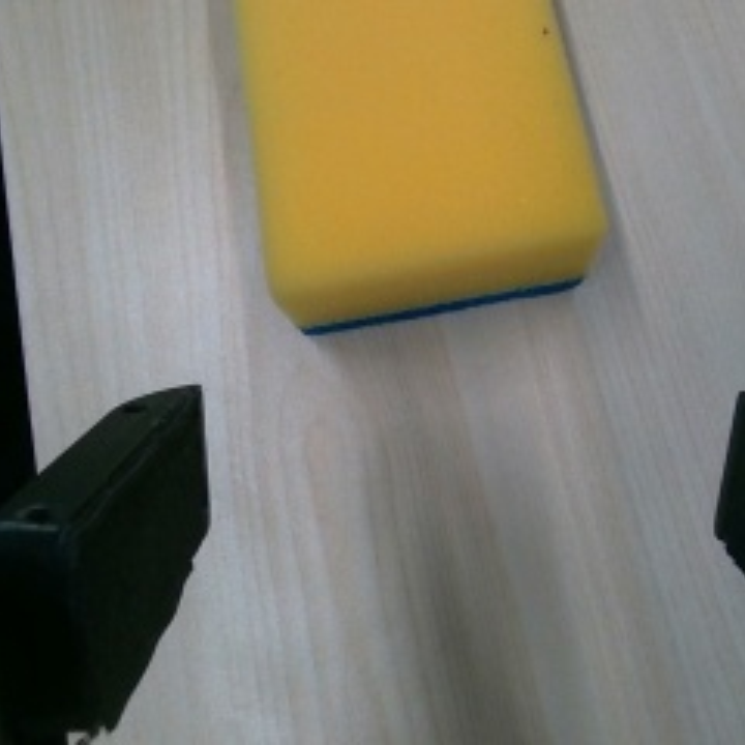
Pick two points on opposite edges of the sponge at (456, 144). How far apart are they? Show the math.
Physical size ≈ 7.0 cm
Edges: (256, 169), (586, 128)
Size in pixels = √((586 − 256)² + (169 − 128)²) = 333 px
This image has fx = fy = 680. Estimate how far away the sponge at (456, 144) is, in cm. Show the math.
Distance = focal length × physical size / size in pixels = 680 × 7.0 / 333 = 14.3 cm
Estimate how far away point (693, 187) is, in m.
0.17
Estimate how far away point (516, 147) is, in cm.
13.8
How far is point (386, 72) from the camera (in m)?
0.14
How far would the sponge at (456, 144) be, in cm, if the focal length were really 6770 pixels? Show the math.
Distance = focal length × physical size / size in pixels = 6770 × 7.0 / 333 = 142.3 cm
